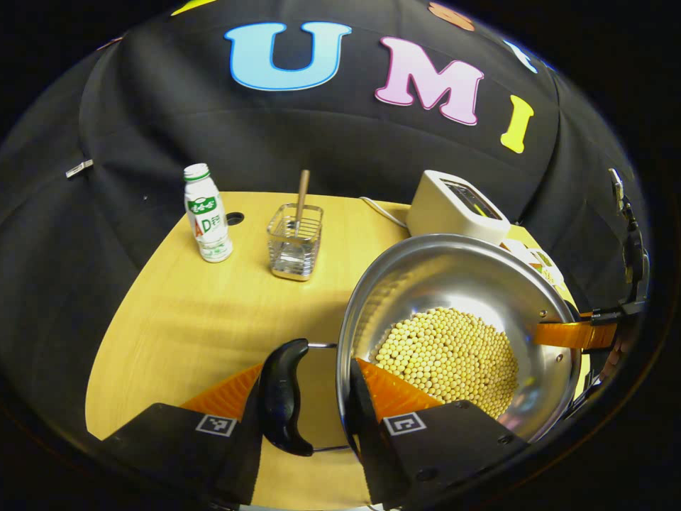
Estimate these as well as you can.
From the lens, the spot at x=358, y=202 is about 25 inches away.
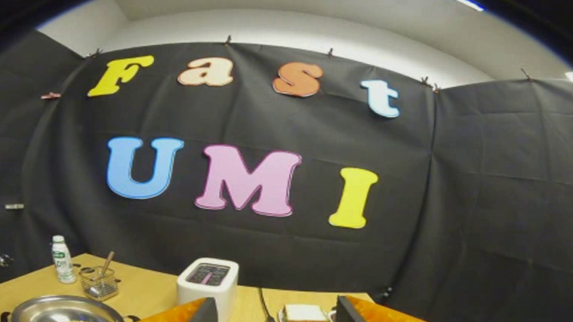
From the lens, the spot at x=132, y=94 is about 32 inches away.
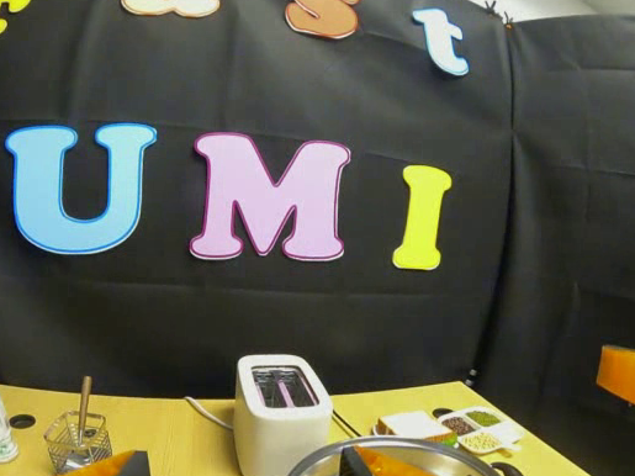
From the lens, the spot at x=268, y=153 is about 34 inches away.
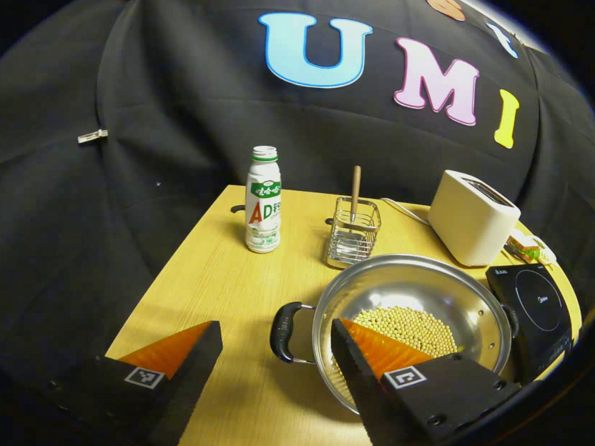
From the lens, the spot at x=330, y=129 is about 25 inches away.
